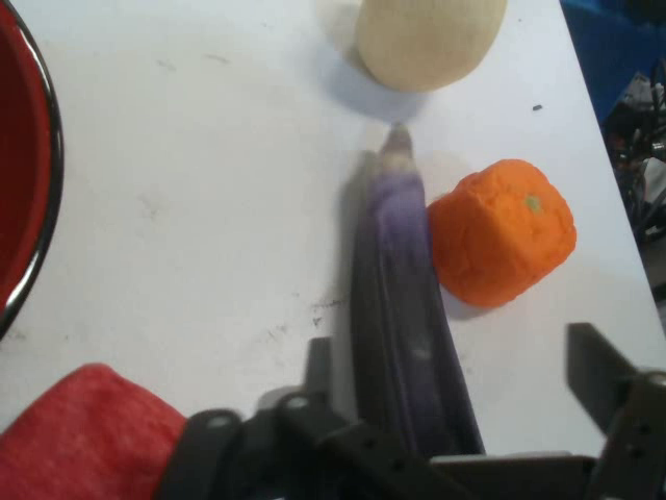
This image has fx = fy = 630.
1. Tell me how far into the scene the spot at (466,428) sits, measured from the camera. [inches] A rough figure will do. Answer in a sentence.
The spot at (466,428) lies at roughly 10in from the camera.
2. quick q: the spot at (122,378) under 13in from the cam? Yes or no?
yes
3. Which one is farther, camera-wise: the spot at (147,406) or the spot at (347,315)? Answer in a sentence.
Between the spot at (147,406) and the spot at (347,315), the one lying at greater depth is the spot at (347,315).
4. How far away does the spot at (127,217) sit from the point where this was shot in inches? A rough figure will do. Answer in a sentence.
The spot at (127,217) sits 10in from the camera.
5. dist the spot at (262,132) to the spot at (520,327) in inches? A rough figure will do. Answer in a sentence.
distance from the spot at (262,132) to the spot at (520,327) is roughly 6in
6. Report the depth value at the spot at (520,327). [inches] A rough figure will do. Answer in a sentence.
Measured from the camera, the spot at (520,327) is 12in away.
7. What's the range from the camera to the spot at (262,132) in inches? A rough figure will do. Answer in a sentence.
The spot at (262,132) has a depth from the camera of 12in.
